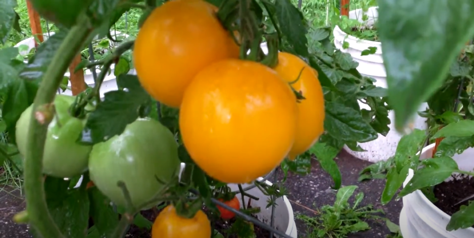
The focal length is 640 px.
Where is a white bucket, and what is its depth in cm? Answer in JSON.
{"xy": [379, 75], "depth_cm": 125.7}
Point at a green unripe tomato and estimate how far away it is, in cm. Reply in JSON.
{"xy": [135, 162], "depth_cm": 50.7}
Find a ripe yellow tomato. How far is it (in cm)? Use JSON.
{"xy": [238, 120], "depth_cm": 38.8}
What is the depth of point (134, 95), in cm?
48.8
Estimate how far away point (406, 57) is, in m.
0.311
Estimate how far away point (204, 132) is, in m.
0.392
